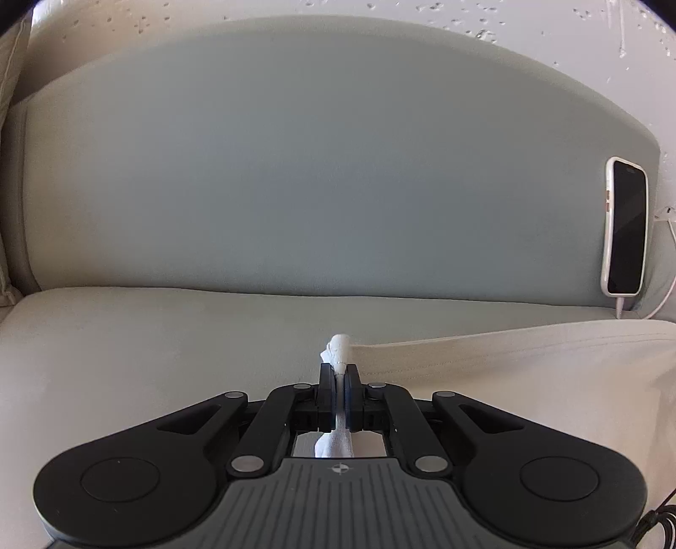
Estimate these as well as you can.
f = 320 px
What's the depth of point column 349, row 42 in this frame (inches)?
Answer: 8.6 in
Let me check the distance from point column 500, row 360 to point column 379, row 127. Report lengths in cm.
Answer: 21.7 cm
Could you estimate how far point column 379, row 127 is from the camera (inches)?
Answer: 9.7 in
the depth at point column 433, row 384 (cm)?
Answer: 19.4 cm
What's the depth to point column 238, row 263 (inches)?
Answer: 11.5 in
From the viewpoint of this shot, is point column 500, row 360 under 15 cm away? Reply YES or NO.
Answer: NO
